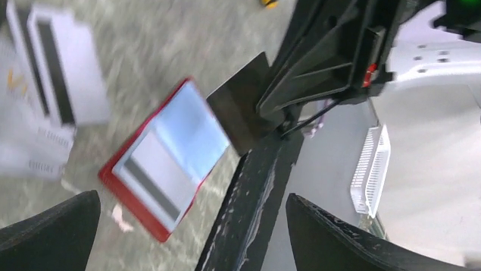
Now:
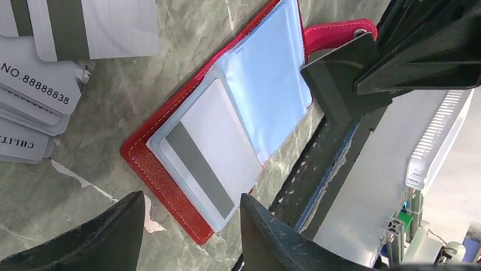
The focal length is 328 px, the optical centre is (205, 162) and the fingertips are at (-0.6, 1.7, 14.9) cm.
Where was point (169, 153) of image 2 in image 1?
[127, 176]
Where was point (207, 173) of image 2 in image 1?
[156, 190]
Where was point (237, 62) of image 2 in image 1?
[162, 121]
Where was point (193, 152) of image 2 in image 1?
[144, 176]
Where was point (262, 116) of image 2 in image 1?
[187, 153]
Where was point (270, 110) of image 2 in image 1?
[193, 149]
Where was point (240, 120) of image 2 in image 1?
[171, 156]
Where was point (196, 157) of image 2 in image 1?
[147, 179]
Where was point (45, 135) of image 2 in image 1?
[57, 165]
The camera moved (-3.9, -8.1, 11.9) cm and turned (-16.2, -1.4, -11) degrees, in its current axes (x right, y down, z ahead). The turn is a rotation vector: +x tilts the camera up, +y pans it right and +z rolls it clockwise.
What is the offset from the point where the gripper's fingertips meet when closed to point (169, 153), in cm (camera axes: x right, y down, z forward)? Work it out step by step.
In image 1: (127, 176)
Lens distortion: small
Without the rotation = (127, 176) rotated by (16.2, 1.4, 11) degrees = (141, 67)
Disparity in y = 67 - 153 = -86 px
Pixels from centre = 67 - 162 = -95 px
Depth = (focal length · move down - pixels from centre · move ahead) / disparity = (328 · (-8.1) - (-95) · 11.9) / (-86) = (-2656.8 - (-1130.5)) / (-86) = -1526.3 / (-86) = 17.7 cm
Right of the camera = (x - centre x) · depth / focal length = (169 - 205) · 17.7 / 328 = -1.9 cm
Down from the camera = (y - centre y) · depth / focal length = (153 - 162) · 17.7 / 328 = -0.5 cm
From the fingertips = (right, down, depth) - fingertips = (-1.9, -0.5, 17.7) - (-0.6, 1.7, 14.9) = (-1.3, -2.2, 2.8) cm
Is that point where the fingertips would close? no
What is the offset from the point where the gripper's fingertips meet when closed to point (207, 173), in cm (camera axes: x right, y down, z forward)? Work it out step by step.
In image 1: (156, 190)
Lens distortion: small
Without the rotation = (156, 190) rotated by (16.2, 1.4, 11) degrees = (168, 88)
Disparity in y = 88 - 173 = -85 px
Pixels from centre = 88 - 162 = -74 px
Depth = (focal length · move down - pixels from centre · move ahead) / disparity = (328 · (-8.1) - (-74) · 11.9) / (-85) = (-2656.8 - (-880.6)) / (-85) = -1776.2 / (-85) = 20.9 cm
Right of the camera = (x - centre x) · depth / focal length = (207 - 205) · 20.9 / 328 = 0.1 cm
Down from the camera = (y - centre y) · depth / focal length = (173 - 162) · 20.9 / 328 = 0.7 cm
From the fingertips = (right, down, depth) - fingertips = (0.1, 0.7, 20.9) - (-0.6, 1.7, 14.9) = (0.7, -1.0, 6.0) cm
Is that point where the fingertips would close? no
